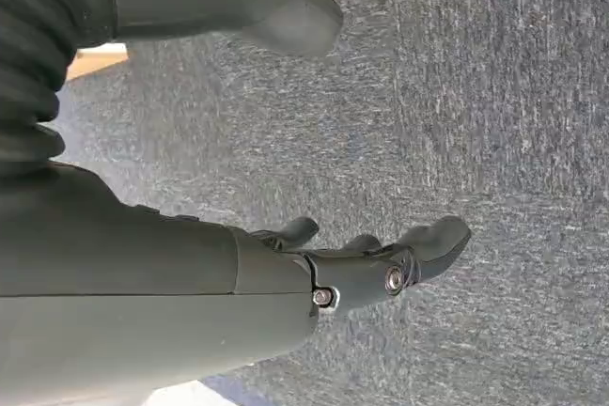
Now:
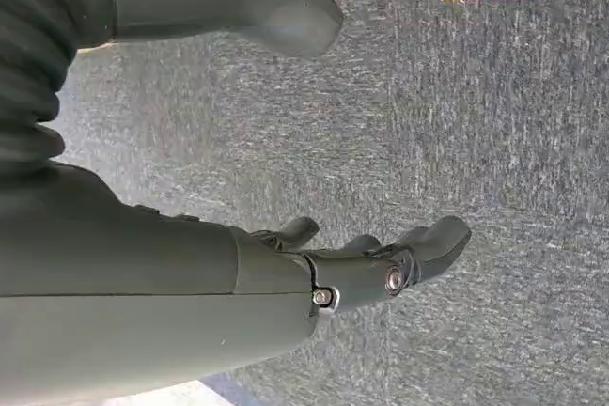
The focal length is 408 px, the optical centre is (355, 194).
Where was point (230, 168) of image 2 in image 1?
[239, 176]
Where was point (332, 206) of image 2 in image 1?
[343, 206]
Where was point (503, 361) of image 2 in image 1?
[528, 350]
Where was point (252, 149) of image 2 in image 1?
[260, 155]
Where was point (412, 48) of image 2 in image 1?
[415, 40]
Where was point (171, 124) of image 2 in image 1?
[177, 137]
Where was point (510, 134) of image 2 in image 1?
[521, 118]
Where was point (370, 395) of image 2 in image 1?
[394, 395]
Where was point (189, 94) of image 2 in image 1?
[193, 106]
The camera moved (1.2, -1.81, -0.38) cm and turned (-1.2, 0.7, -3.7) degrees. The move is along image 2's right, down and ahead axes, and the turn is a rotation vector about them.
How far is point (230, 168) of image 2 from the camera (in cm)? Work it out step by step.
In image 1: (239, 176)
Lens distortion: small
Corrected for the turn = (239, 176) rotated by (1.2, -0.7, 3.7) degrees = (235, 160)
Shift in y = 160 - 168 = -8 px, too small to triangulate
Depth ≈ 92.9 cm
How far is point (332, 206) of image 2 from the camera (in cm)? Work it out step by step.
In image 1: (343, 206)
Lens distortion: small
Corrected for the turn = (343, 206) rotated by (1.2, -0.7, 3.7) degrees = (338, 197)
Shift in y = 197 - 206 = -9 px, too small to triangulate
Depth ≈ 76.2 cm
